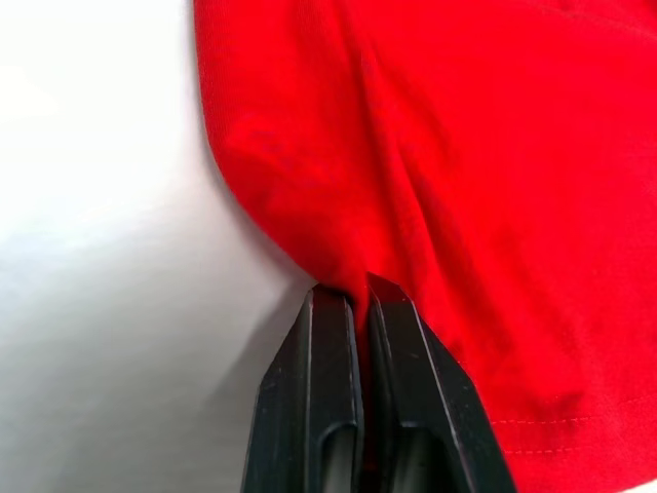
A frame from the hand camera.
**Looking at this photo, what's the depth of the spot at (318, 160) (cm)?**
10.1 centimetres

**the camera and the spot at (609, 73) more than 20 centimetres apart? (yes/no)**
No

**The spot at (105, 305) nearer to the lens than the spot at (370, 120)? (yes/no)**
Yes

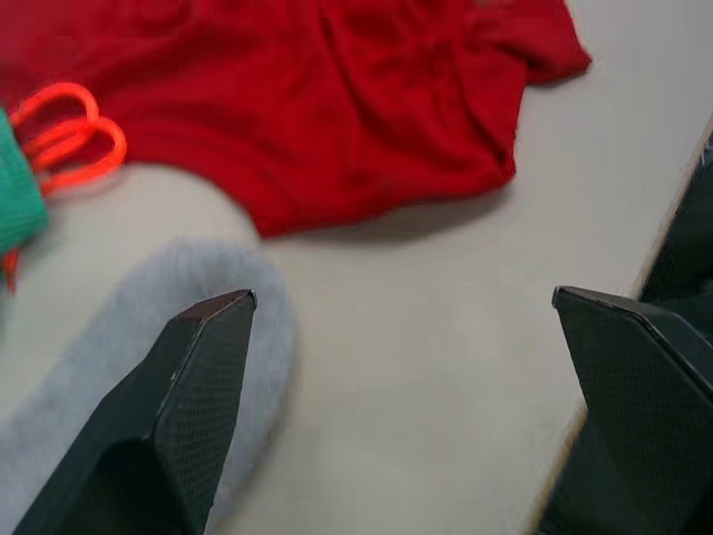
**Looking at this photo, what's the depth of the spot at (0, 254) (cm)?**
17.1 centimetres

**the camera and the spot at (386, 230) more than 30 centimetres apart? (yes/no)**
No

**The spot at (126, 159) nearer to the lens than the spot at (220, 45)? (yes/no)**
Yes

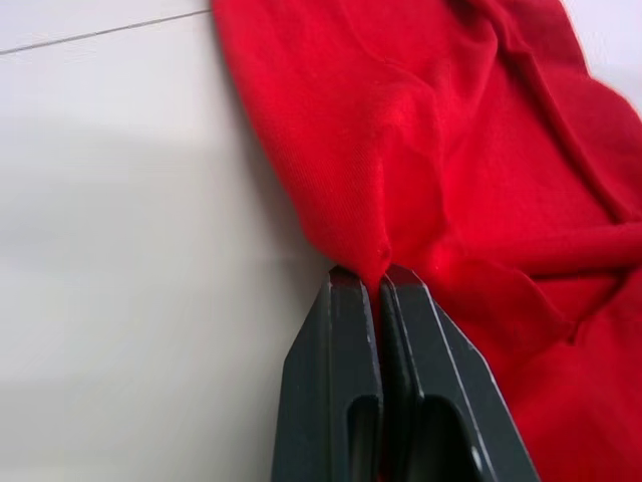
**Looking at this photo, what's the depth of the spot at (226, 314) (cm)?**
9.5 centimetres

**the camera and the spot at (467, 70) more than 20 centimetres apart? (yes/no)**
No

**The spot at (404, 405) nearer to the lens than the spot at (556, 200)? (yes/no)**
Yes

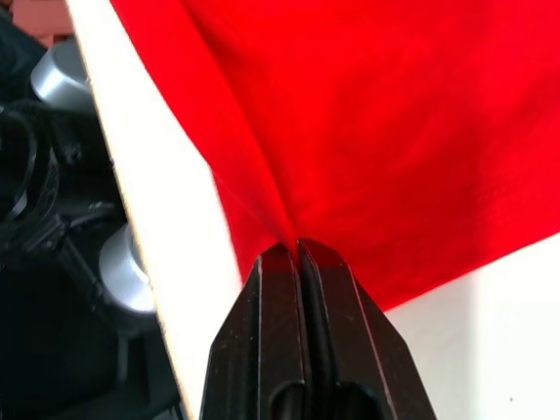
**Looking at this photo, what's the depth of the spot at (371, 221) (cm)?**
11.5 centimetres

**the camera and the spot at (267, 286) more than 5.7 centimetres apart? (yes/no)**
Yes

**The spot at (506, 161) nearer to the lens than the spot at (33, 203)? (yes/no)**
Yes

